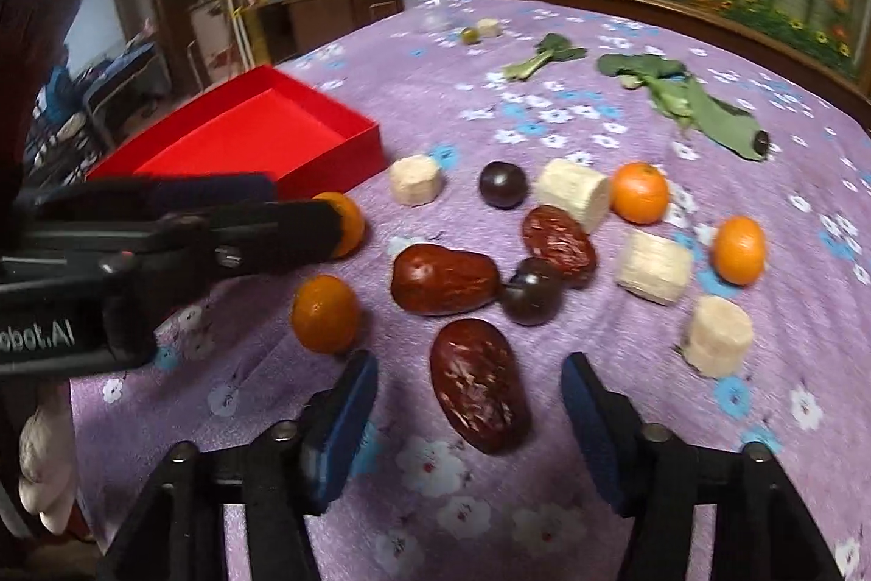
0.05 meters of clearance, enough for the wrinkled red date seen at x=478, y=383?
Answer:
Yes.
